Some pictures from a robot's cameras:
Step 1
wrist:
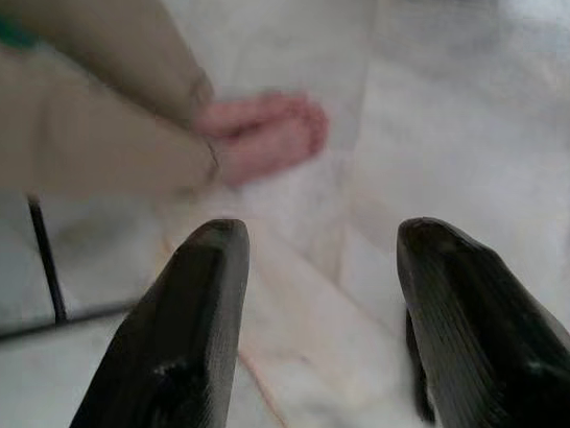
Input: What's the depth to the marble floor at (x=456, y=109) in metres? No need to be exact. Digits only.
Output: 0.67
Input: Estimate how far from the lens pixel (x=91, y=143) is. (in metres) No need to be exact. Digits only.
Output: 0.38
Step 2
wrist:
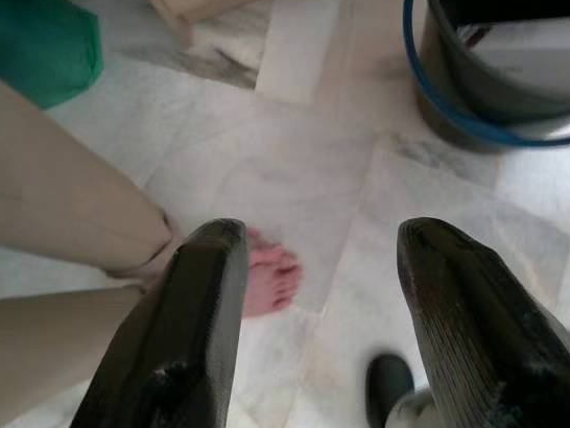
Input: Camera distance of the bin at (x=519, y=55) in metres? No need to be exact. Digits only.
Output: 0.54
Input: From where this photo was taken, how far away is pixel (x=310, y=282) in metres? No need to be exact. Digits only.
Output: 0.68
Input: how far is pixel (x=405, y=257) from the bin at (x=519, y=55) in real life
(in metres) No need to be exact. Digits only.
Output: 0.56
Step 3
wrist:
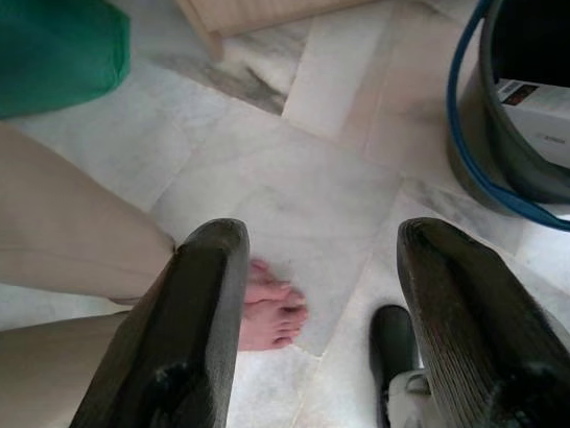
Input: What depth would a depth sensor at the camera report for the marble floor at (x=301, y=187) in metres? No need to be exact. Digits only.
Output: 0.70
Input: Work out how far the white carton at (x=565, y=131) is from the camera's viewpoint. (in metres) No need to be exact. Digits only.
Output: 0.51
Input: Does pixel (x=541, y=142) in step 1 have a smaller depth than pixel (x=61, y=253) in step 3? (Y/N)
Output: N
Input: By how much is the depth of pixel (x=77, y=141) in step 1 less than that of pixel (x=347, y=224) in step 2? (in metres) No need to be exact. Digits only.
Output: 0.32
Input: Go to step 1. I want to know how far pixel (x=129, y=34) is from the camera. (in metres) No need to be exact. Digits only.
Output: 0.45
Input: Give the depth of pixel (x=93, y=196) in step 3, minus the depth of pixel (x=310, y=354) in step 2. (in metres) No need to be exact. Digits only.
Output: -0.30
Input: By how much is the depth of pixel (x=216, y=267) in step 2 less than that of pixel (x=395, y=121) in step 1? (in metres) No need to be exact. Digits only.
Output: 0.61
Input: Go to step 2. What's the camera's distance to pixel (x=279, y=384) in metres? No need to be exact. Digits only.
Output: 0.67
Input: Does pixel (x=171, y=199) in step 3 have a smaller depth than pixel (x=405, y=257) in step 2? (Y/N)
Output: N
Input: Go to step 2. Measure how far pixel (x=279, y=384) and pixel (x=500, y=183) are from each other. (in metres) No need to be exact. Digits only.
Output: 0.46
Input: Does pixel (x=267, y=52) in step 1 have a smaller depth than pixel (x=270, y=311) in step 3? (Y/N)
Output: N
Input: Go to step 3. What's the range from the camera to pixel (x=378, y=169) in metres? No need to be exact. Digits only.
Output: 0.68
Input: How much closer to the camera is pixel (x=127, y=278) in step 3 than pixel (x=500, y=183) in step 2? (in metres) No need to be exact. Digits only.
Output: 0.21
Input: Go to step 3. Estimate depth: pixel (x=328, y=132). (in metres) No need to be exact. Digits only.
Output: 0.71
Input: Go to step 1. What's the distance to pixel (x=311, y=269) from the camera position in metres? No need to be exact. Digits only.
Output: 0.69
